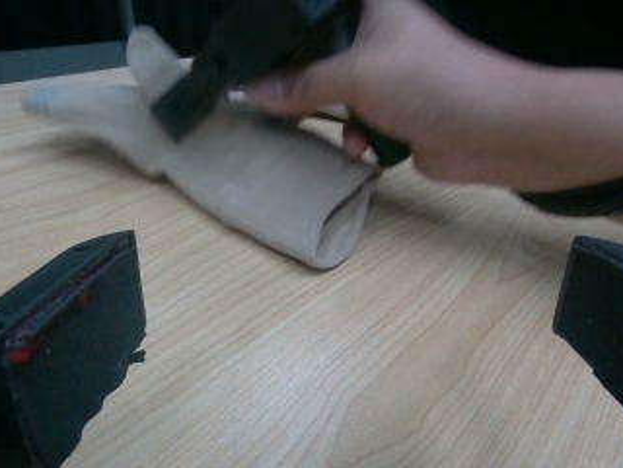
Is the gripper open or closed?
The gripper is open.
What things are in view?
A glove, a hand, a dark object, gripper jaws and a wooden table.
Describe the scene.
A person's hand reaches in from the right, holding a dark object over a pale glove on a light wood-grain table. Two dark gripper jaws frame the view at the lower left and right. The hand and the dark object look blurred, and the background is dark.
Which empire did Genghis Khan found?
The Mongol Empire
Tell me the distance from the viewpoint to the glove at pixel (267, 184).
It's roughly 237 mm from the lens.
